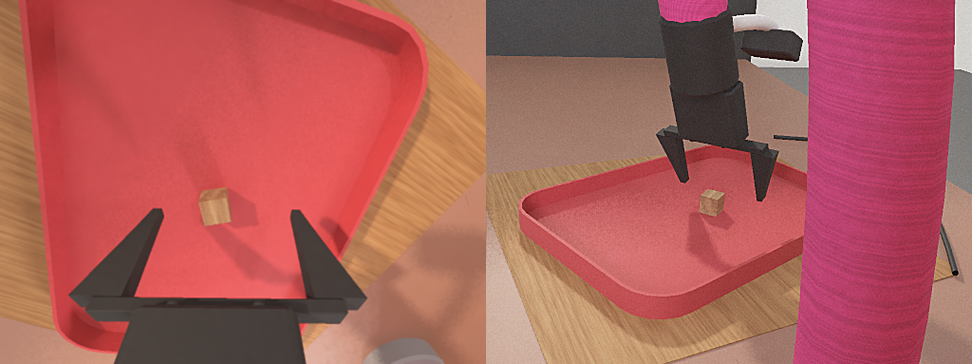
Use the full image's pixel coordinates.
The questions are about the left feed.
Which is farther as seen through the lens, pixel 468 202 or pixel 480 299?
pixel 480 299

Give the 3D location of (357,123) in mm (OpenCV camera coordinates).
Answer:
(80, -41, 149)

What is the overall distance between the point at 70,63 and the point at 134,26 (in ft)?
0.141

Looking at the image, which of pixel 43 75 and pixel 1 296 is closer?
pixel 43 75

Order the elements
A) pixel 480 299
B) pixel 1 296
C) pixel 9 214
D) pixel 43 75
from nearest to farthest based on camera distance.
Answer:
pixel 43 75, pixel 9 214, pixel 1 296, pixel 480 299

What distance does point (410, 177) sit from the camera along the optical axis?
0.172 meters

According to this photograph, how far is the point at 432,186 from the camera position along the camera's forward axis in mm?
177

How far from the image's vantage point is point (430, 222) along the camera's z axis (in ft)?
0.627

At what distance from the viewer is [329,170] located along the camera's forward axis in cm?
16.1

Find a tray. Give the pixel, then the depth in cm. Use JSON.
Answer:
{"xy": [205, 126], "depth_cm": 14.2}

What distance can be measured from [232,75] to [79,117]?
9.9 cm

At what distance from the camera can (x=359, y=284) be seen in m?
0.213

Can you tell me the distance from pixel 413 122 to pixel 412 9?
0.070m

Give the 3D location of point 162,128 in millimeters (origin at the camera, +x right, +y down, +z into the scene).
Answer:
(-53, -35, 140)

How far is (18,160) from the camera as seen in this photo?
0.474 ft

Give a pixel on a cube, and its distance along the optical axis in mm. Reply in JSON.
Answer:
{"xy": [215, 206], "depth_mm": 144}

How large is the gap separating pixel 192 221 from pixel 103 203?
6.5 cm

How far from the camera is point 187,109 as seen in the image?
0.450ft

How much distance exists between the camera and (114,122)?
0.137 metres
